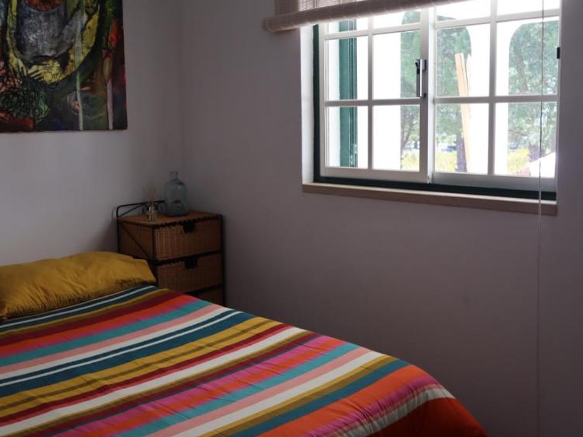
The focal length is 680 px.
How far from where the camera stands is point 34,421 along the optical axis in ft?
6.05

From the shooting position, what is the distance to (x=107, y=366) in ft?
7.29

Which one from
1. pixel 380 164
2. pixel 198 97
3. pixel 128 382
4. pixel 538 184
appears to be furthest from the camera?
pixel 198 97

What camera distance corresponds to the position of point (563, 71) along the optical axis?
7.47 feet

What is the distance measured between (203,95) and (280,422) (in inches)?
89.3

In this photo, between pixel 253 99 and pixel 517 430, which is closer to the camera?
pixel 517 430

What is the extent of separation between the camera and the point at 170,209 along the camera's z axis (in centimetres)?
355

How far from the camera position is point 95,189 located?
11.4 ft

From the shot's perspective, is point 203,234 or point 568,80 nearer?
point 568,80

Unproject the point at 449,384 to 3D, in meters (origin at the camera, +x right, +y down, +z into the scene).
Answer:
(0.64, 0.67, 2.76)

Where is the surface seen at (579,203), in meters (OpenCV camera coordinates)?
(0.98, -0.05, 2.30)

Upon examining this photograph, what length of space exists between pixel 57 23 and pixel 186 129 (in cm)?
87

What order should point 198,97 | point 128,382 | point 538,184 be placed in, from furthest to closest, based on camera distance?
1. point 198,97
2. point 538,184
3. point 128,382

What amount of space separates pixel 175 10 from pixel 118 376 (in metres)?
2.28

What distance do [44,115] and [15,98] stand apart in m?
0.15

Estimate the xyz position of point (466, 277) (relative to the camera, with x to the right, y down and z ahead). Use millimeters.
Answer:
(680, 230, 2640)

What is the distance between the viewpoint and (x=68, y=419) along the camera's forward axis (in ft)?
6.07

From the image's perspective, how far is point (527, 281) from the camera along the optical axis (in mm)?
2463

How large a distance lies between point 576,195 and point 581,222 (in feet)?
0.31

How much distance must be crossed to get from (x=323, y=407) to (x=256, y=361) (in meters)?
0.39

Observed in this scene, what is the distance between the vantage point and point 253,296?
140 inches

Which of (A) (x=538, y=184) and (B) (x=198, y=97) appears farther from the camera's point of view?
(B) (x=198, y=97)

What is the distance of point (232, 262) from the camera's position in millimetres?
3644
